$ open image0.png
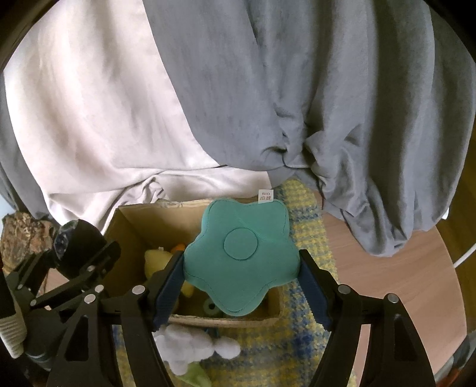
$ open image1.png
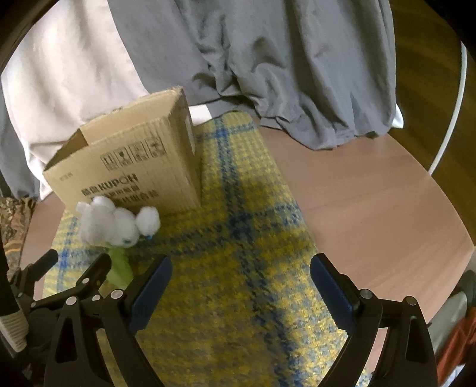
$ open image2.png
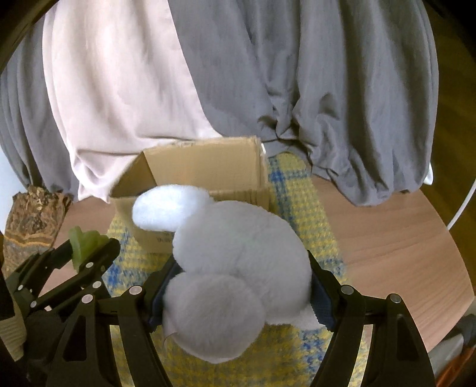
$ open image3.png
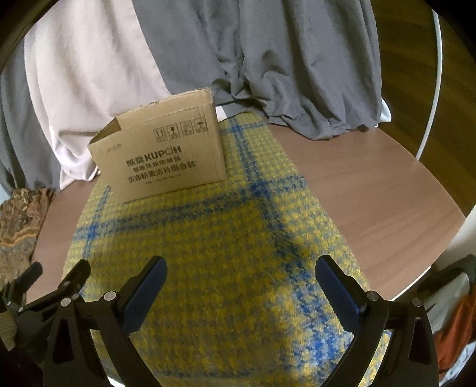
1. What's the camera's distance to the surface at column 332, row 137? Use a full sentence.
The camera sees the surface at column 332, row 137 at a depth of 17.4 in.
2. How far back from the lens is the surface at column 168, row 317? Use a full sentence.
By my estimate, the surface at column 168, row 317 is 7.3 in from the camera.
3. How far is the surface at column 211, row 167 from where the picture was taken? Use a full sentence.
The surface at column 211, row 167 lies at roughly 12.3 in from the camera.
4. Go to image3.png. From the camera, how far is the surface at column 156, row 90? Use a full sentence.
The image puts the surface at column 156, row 90 at a depth of 17.9 in.
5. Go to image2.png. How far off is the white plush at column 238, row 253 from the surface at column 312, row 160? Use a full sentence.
The white plush at column 238, row 253 lies at a distance from the surface at column 312, row 160 of about 18.7 in.
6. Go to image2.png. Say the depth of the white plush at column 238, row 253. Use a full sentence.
The camera is separated from the white plush at column 238, row 253 by 3.3 in.
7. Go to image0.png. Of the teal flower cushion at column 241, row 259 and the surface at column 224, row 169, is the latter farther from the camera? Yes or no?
yes
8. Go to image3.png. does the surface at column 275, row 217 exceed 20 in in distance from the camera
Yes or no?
no
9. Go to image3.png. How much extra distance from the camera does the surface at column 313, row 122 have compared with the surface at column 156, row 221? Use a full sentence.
Along the viewing axis, the surface at column 313, row 122 lies beyond the surface at column 156, row 221 by 5.3 in.
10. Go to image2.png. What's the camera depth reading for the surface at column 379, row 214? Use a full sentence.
The surface at column 379, row 214 lies at roughly 14.0 in from the camera.
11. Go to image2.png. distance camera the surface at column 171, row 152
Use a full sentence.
The range from the camera to the surface at column 171, row 152 is 13.0 in.
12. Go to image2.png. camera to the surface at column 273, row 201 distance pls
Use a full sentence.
The distance between the lens and the surface at column 273, row 201 is 16.1 in.
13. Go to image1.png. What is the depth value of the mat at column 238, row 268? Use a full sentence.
Seen from the camera, the mat at column 238, row 268 lies at a depth of 8.2 in.
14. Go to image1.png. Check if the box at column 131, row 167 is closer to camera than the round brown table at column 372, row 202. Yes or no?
yes
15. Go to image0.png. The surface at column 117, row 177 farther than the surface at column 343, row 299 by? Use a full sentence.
The depth gap between the surface at column 343, row 299 and the farther surface at column 117, row 177 is 11.7 in.
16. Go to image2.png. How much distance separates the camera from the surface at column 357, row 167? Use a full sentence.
The surface at column 357, row 167 appears at a camera distance of 15.6 in.
